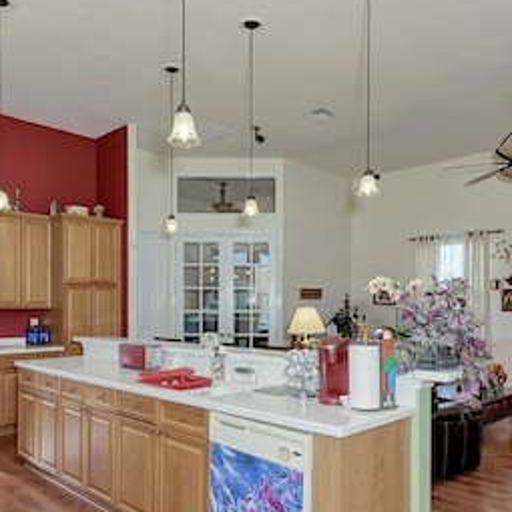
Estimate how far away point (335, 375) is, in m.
2.557
